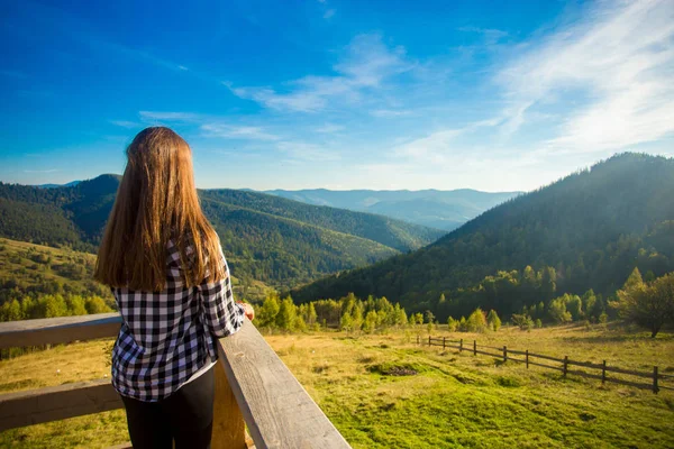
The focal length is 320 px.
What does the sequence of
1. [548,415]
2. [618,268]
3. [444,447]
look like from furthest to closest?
[618,268] > [548,415] > [444,447]

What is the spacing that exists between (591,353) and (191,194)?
926 inches

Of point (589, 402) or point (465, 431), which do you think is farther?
point (589, 402)

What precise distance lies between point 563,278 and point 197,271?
9359 centimetres

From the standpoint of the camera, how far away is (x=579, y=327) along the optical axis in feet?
118

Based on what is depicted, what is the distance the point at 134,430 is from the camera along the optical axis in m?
1.63

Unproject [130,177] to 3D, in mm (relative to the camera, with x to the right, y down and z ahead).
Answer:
(-1015, -229, 1575)

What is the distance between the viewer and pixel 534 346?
70.1 feet

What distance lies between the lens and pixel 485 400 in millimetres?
7988

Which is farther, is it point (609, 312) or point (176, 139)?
point (609, 312)

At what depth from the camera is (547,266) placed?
253 ft

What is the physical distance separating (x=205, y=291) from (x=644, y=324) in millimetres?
31302

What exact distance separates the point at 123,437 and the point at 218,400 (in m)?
4.33

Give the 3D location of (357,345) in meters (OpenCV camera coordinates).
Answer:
(1.42, 8.23, 21.81)

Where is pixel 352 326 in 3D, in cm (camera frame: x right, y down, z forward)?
(220, 1475, 4644)

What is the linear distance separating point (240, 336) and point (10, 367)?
20858mm

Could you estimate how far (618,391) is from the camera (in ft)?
33.4

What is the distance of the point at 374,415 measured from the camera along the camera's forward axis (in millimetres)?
7125

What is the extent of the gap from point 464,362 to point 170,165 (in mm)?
16439

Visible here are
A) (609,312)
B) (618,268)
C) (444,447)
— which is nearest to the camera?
(444,447)

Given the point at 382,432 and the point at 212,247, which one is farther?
the point at 382,432

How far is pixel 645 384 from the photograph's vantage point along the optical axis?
10.3 meters

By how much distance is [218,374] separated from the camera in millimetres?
1946
